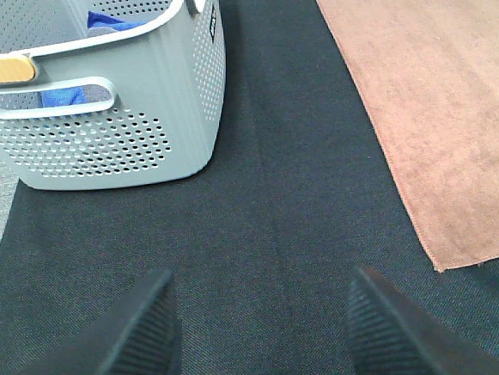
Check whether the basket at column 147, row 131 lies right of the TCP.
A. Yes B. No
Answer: B. No
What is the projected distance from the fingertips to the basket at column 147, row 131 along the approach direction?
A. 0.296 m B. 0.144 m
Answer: A. 0.296 m
